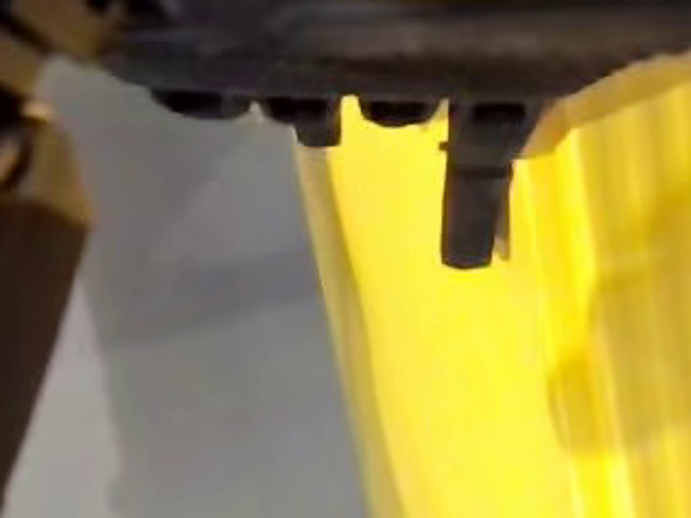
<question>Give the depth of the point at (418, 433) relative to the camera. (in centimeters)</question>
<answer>Roughly 28 cm.</answer>
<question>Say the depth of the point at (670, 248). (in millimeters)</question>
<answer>Roughly 141 mm.</answer>
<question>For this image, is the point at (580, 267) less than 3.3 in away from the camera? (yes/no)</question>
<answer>No.</answer>
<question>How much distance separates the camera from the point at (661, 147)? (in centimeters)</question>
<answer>Roughly 14 cm.</answer>
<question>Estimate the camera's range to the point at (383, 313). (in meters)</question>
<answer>Roughly 0.31 m.</answer>
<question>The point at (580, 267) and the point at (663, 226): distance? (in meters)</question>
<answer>Roughly 0.02 m.</answer>
